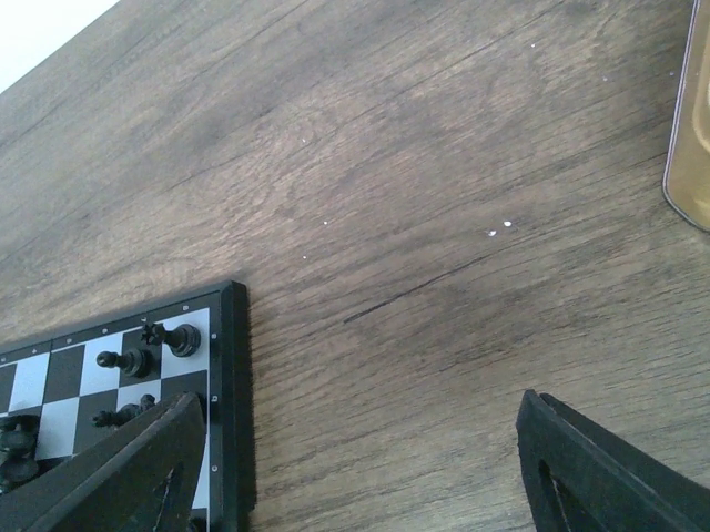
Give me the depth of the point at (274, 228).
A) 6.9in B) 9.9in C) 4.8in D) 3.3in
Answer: B
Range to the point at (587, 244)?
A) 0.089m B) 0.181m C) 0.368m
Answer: B
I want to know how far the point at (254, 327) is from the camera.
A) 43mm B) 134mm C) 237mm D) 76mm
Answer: C
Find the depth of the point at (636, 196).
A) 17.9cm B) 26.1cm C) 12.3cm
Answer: A
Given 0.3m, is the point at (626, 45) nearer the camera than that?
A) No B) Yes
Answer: B
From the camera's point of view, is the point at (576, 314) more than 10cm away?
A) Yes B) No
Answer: A
